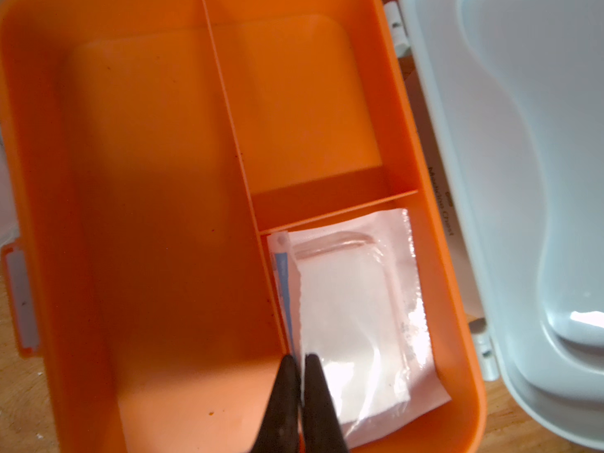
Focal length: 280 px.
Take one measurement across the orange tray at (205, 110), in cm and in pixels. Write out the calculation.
Real size ≈ 15.7 cm
Opposite edges: (25, 256), (431, 194)
Size in pixels = sqrt((431 - 25)^2 + (256 - 194)^2) = 411 px
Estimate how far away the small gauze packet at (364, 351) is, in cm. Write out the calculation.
Real size ≈ 9.7 cm
Opposite edges: (336, 224), (384, 435)
Size in pixels = sqrt((384 - 336)^2 + (435 - 224)^2) = 216 px
Distance = focal length * real size / size in pixels = 280 * 9.7 / 216 = 12.6 cm
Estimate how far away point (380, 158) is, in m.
0.14
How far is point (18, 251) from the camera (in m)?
0.10
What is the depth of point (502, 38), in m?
0.12
